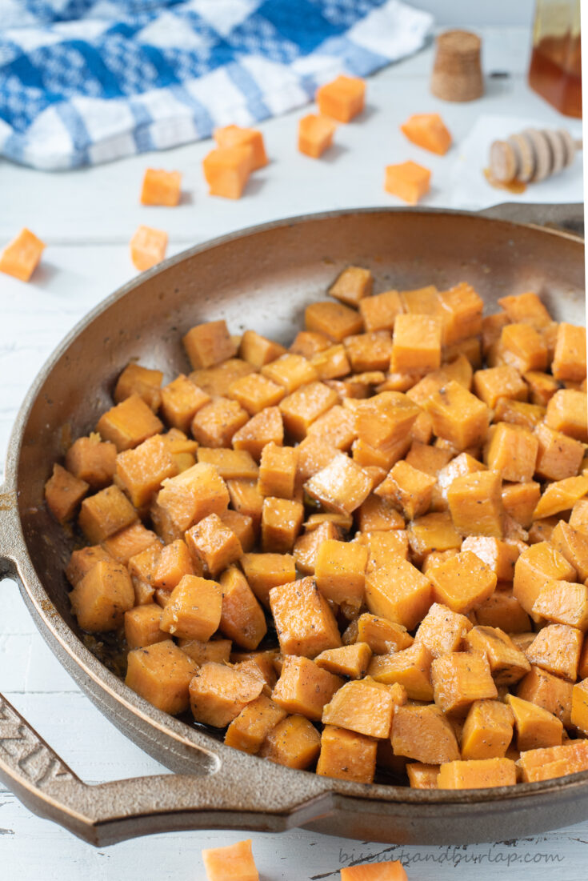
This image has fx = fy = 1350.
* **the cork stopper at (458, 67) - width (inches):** 1.1
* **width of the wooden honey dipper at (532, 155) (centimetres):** 2.8
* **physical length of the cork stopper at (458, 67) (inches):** 1.6
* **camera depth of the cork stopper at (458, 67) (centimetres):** 77.2
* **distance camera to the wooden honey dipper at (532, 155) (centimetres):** 70.9
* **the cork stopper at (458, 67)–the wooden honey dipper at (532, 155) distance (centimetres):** 9.4
